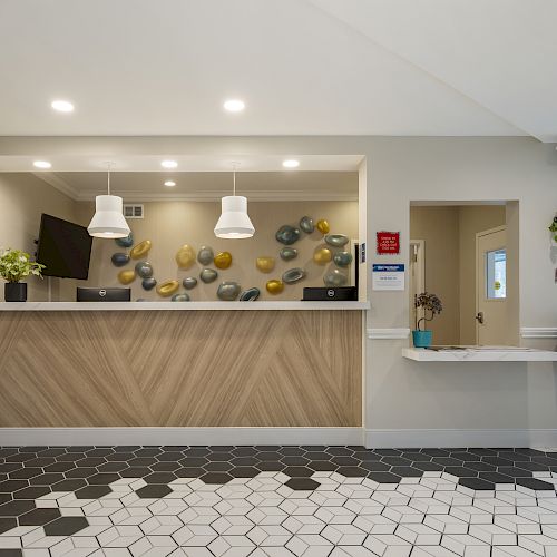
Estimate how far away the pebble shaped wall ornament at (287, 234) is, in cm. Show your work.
Endpoints: (275, 234), (300, 234)
Physical span: about 33.9 cm
Apparent span = 300 - 275 = 25 px
Focal length: about 520 px
Distance from the camera = focal length * physical span / apparent span = 520 * 33.9 / 25 = 705.1 cm
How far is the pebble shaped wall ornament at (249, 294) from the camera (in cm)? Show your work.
Endpoints: (240, 294), (260, 294)
Physical span: about 25.0 cm
Apparent span = 260 - 240 = 20 px
Distance from the camera = focal length * physical span / apparent span = 520 * 25.0 / 20 = 650.0 cm
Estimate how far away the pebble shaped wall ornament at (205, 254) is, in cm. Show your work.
Endpoints: (205, 245), (205, 266)
Physical span: about 27.3 cm
Apparent span = 266 - 245 = 21 px
Distance from the camera = focal length * physical span / apparent span = 520 * 27.3 / 21 = 676.0 cm
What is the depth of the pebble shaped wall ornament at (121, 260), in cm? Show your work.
Endpoints: (110, 259), (129, 259)
Physical span: about 25.3 cm
Apparent span = 129 - 110 = 19 px
Distance from the camera = focal length * physical span / apparent span = 520 * 25.3 / 19 = 692.4 cm
